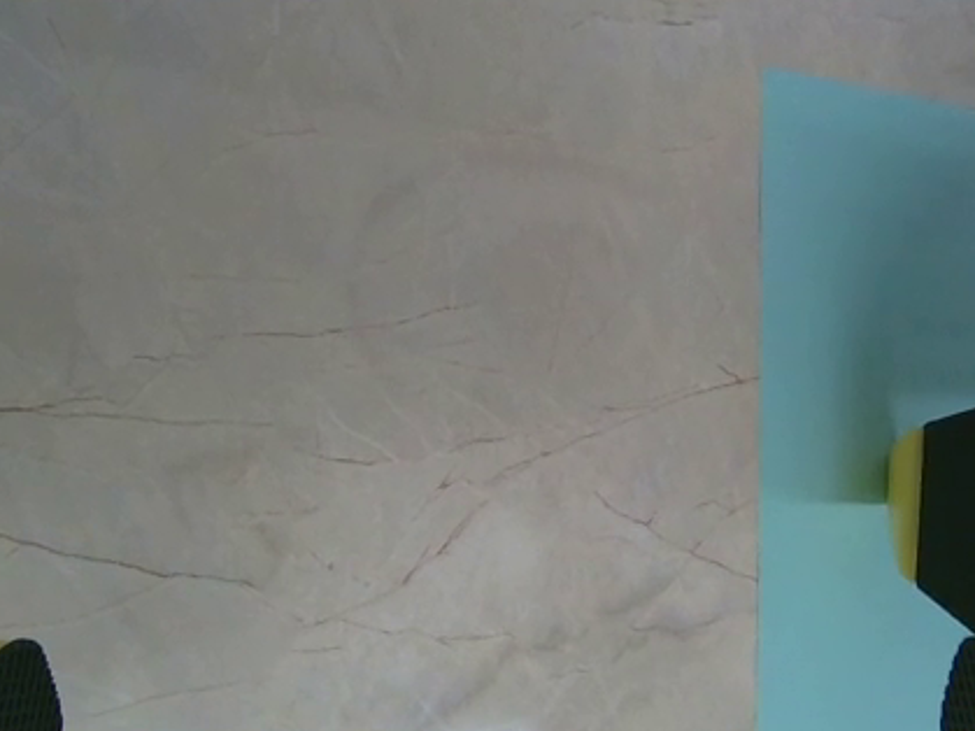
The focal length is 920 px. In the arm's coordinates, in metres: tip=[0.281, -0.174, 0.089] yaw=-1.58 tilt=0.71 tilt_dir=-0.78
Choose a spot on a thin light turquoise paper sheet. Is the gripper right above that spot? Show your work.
Thin light turquoise paper sheet: pixel (959, 257)
Going straight down, the gripper lands at: (273, 562)
Offset right in the picture ~ 0.187 m
Offset up in the picture ~ 0.061 m
Picture right, in the arm's axes = (cos(yaw), sin(yaw)) = (cos(-1.58), sin(-1.58)) = (-0.009, -1.000)
Picture up, in the arm's axes = (-sin(yaw), cos(yaw)) = (1.000, -0.009)
Move = offset right * picture right + offset up * picture up = 0.187 * (-0.009, -1.000) + 0.061 * (1.000, -0.009) = (0.059, -0.188) m
New position = tip + move = (0.281, -0.174) + (0.059, -0.188) = (0.340, -0.362) m
Length of the move = sqrt(0.059**2 + (-0.188)**2) = 0.197 m
Lined up (within 0.02 m)? 0.197 >= 0.02, so no
